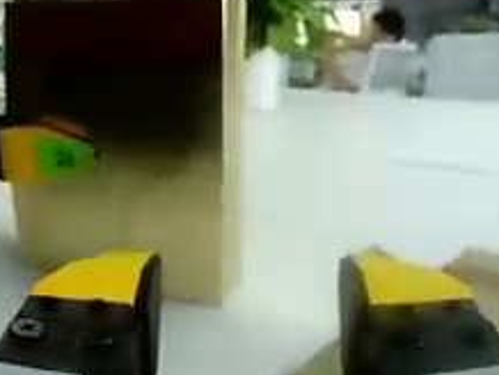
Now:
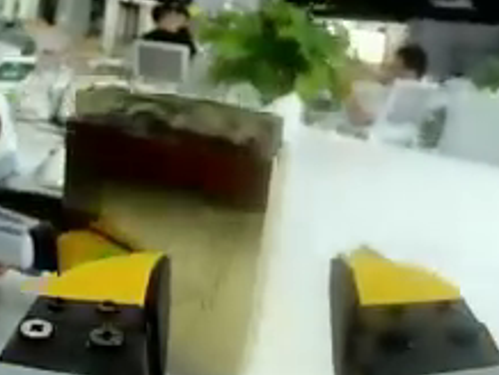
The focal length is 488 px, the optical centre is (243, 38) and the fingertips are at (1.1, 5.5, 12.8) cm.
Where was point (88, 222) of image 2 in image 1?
[35, 120]
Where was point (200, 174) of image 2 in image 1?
[161, 59]
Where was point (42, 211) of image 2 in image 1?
out of view
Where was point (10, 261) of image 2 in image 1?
out of view
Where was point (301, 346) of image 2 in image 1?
[291, 255]
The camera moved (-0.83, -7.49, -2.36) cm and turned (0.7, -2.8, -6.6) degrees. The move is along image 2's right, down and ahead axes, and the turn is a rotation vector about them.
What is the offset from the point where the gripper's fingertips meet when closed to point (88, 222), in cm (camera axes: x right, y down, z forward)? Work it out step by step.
In image 1: (35, 120)
Lens distortion: too large to triangulate
Depth ≈ 27.0 cm
Right of the camera ≈ -9.4 cm
Down from the camera ≈ 11.2 cm
Offset = (right, down, depth) - fingertips = (-9.4, 11.2, 27.0) - (1.1, 5.5, 12.8) = (-10.5, 5.7, 14.2) cm
Between the fingers? no
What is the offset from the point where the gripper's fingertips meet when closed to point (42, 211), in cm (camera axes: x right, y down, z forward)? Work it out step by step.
In image 1: out of view, so can't triangulate
Depth ≈ 29.7 cm
Right of the camera ≈ -13.7 cm
Down from the camera ≈ 11.8 cm
Offset = (right, down, depth) - fingertips = (-13.7, 11.8, 29.7) - (1.1, 5.5, 12.8) = (-14.8, 6.3, 16.9) cm
Between the fingers? no
